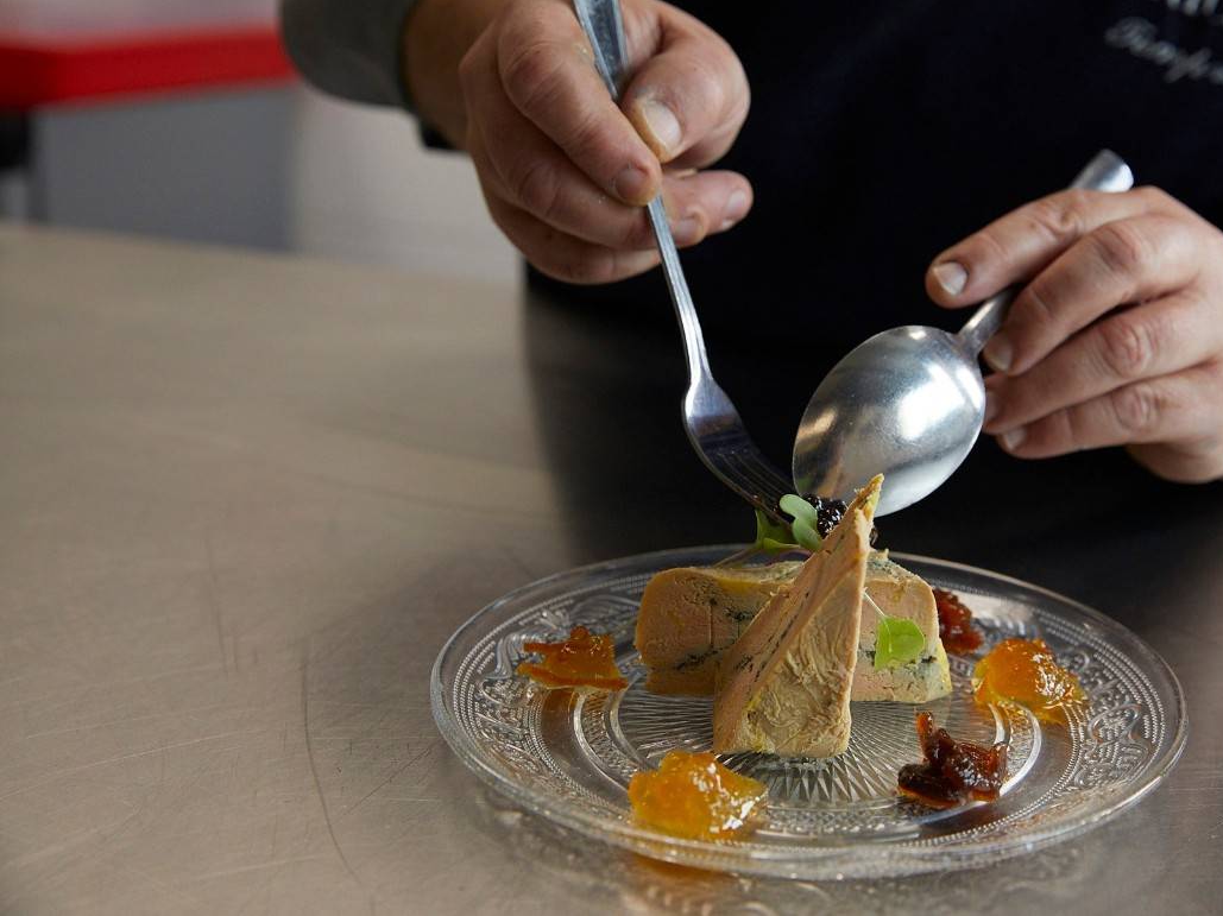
[request] Find the bigger object: the clear glass plate or the dark chutney piece at [951, 769].
[reply] It'd be the clear glass plate.
[request] Of the metal fork and the dark chutney piece at [951, 769], which lies nearer to the camera?
[reply] The dark chutney piece is closer to the camera.
[request] How big is the candied orange piece at [695, 797] along its longest side in mm? A rough figure will do.
[reply] Approximately 33 millimetres.
[request] What distance separates the clear glass plate at [834, 790] from the candied orange piece at [695, 797] in mm? A rough figure will do.
[reply] Close to 47 millimetres.
[request] dist the dark chutney piece at [951, 769] to the metal fork at [704, 390] in mm? A rough figure will do.
[reply] About 190 millimetres.
